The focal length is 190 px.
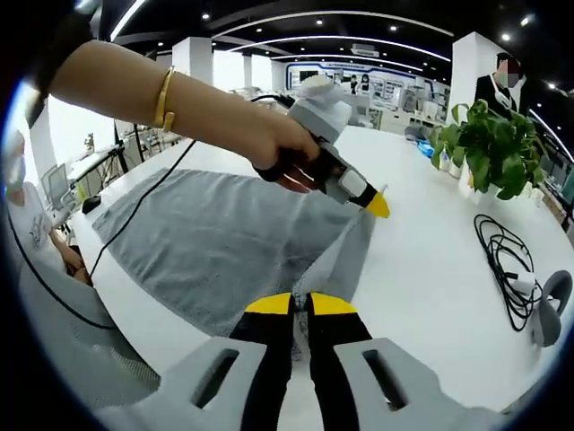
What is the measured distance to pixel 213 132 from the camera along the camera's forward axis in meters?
0.149

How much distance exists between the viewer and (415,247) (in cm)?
26.6

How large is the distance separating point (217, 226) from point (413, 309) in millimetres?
327

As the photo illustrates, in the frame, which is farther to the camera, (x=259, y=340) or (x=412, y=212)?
(x=412, y=212)

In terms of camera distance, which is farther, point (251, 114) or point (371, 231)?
point (371, 231)

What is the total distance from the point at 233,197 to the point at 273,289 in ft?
0.741

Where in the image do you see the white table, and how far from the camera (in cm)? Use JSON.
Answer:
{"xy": [430, 279], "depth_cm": 21.4}

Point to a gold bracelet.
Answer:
[163,96]

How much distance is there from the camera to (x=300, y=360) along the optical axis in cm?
14.7

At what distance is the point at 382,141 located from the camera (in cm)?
75.7

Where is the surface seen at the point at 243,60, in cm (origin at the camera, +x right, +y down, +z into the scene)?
(-174.4, -498.7, 462.6)

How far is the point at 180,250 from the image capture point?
261mm

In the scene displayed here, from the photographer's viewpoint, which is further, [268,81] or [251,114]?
[268,81]

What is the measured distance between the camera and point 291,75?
5.480 meters

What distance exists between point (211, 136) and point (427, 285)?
1.056 ft

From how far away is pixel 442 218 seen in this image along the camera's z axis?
1.064 ft

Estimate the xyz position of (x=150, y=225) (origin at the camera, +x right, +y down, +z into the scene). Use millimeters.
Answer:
(-299, 30, 303)

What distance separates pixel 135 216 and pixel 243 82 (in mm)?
6482

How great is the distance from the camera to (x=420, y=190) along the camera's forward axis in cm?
41.2

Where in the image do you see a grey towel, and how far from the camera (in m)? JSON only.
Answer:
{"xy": [223, 241], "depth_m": 0.280}
